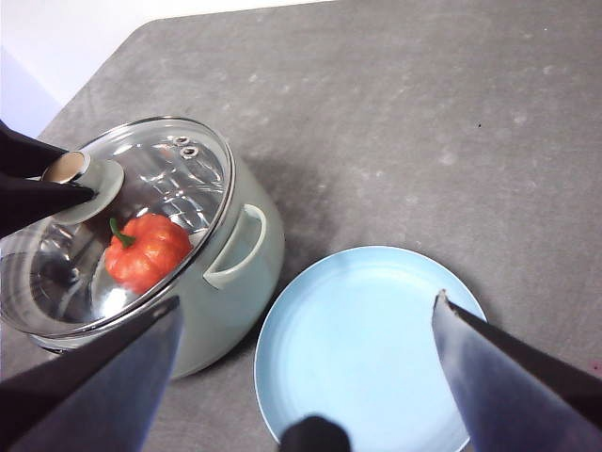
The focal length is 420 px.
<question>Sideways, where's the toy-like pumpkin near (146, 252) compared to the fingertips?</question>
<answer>14.6 cm to the left</answer>
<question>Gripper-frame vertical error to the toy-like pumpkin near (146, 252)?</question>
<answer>9.0 cm down</answer>
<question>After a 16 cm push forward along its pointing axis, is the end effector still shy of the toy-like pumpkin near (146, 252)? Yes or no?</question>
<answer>yes</answer>
